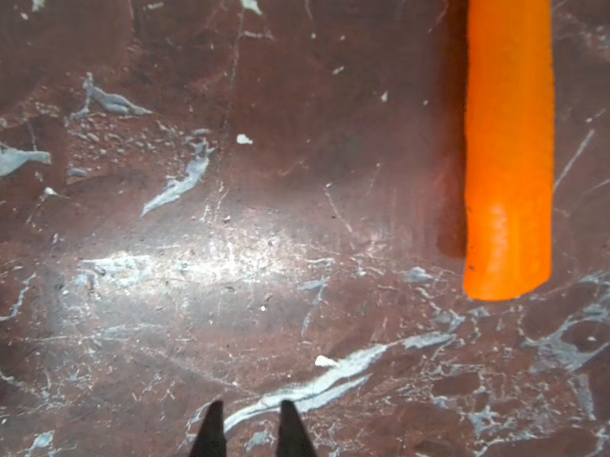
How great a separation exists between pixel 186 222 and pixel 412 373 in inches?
4.76

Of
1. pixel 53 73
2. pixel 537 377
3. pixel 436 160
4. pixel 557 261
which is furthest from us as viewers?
pixel 537 377

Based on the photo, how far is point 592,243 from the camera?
16.0 centimetres

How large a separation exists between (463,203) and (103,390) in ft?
0.577

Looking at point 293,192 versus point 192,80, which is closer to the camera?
point 192,80

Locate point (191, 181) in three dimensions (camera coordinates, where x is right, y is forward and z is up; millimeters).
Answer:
(-42, 130, 16)

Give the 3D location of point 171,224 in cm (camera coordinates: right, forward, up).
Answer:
(-5.2, 13.5, 0.2)

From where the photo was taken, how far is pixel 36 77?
0.108 m

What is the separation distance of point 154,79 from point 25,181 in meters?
0.062

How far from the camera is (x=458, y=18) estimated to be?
0.391ft

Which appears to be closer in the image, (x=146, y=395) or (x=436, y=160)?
(x=436, y=160)

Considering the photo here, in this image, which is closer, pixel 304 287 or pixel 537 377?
pixel 304 287

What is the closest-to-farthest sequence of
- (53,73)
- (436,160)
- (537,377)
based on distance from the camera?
(53,73)
(436,160)
(537,377)

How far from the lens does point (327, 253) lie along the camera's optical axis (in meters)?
0.149

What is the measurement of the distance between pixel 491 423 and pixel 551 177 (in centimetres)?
12.4

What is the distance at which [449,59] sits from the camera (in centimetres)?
12.4

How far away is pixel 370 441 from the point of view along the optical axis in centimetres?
19.6

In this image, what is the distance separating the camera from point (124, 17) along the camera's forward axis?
105mm

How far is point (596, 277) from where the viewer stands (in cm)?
16.7

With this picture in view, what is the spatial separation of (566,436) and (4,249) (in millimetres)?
272

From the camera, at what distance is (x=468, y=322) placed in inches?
6.69

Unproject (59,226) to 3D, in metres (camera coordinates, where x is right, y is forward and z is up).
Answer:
(-0.096, 0.130, 0.001)
